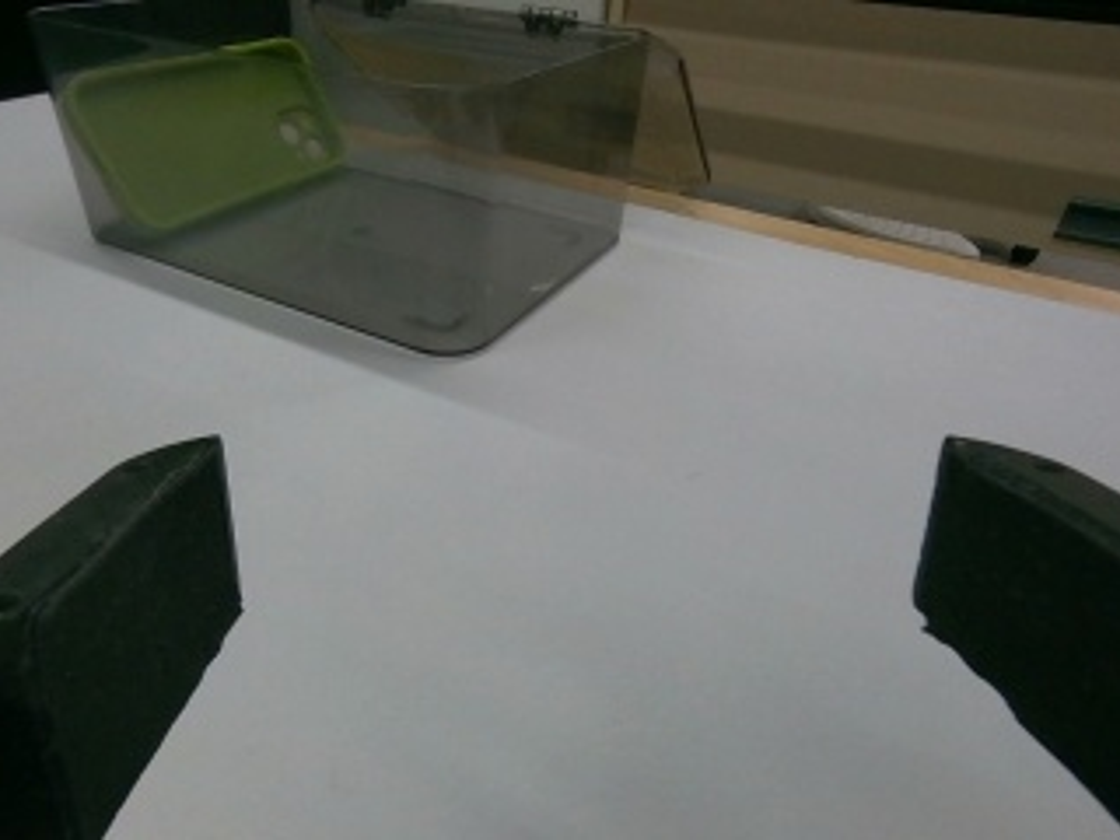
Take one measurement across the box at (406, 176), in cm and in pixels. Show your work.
Real size ≈ 24.9 cm
Opposite edges: (71, 161), (620, 187)
Apparent size = sqrt((620 - 71)^2 + (187 - 161)^2) = 550 px
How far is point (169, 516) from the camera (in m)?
0.08
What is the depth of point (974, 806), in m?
0.15
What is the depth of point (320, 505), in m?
0.22
